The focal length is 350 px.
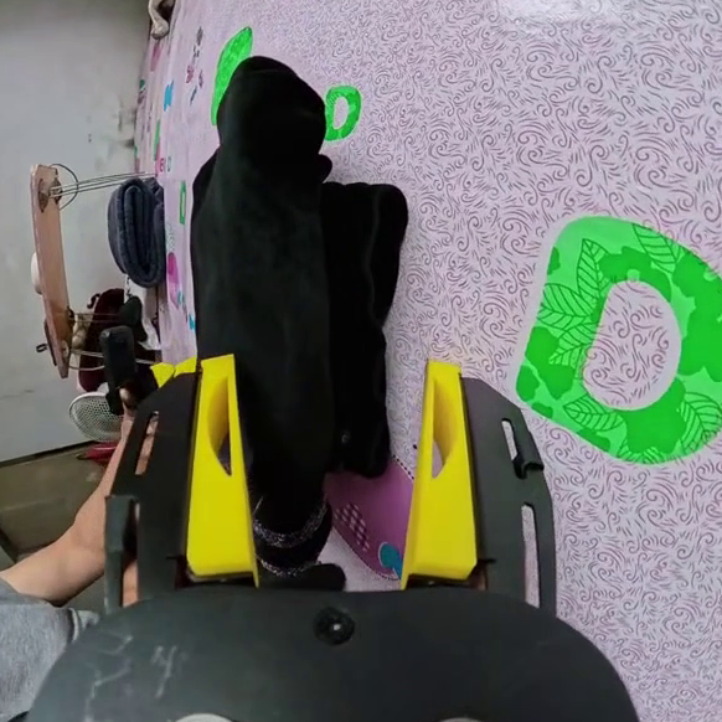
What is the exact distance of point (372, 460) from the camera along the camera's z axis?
293 millimetres

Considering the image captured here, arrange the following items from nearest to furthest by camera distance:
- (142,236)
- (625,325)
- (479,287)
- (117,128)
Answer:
(625,325)
(479,287)
(142,236)
(117,128)

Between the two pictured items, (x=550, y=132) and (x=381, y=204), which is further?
(x=381, y=204)

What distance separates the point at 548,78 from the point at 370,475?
321 mm

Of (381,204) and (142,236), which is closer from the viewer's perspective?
(381,204)

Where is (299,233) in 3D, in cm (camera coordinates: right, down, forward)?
(-4.0, -8.5, 22.0)

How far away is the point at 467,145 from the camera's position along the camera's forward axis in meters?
0.20

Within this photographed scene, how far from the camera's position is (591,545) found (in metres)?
0.18

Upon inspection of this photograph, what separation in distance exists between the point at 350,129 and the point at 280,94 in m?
0.10

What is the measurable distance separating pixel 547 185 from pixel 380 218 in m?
0.12

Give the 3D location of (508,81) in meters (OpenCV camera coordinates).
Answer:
(0.096, -0.174, 0.167)

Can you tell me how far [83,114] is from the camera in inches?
57.14

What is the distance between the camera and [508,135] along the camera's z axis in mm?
179

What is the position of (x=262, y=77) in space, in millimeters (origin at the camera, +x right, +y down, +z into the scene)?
(-67, -201, 193)

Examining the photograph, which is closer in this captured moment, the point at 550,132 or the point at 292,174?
the point at 550,132

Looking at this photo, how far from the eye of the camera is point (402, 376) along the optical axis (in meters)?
0.29

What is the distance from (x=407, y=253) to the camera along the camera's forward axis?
0.27 metres

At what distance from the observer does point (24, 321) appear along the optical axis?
1.77 metres

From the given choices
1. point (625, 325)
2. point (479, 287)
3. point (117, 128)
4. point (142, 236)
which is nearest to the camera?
point (625, 325)

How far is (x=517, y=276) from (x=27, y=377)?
3156 mm

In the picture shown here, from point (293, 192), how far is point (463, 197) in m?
0.12

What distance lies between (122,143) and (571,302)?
106.44 inches

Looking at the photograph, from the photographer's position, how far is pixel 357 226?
0.801 ft
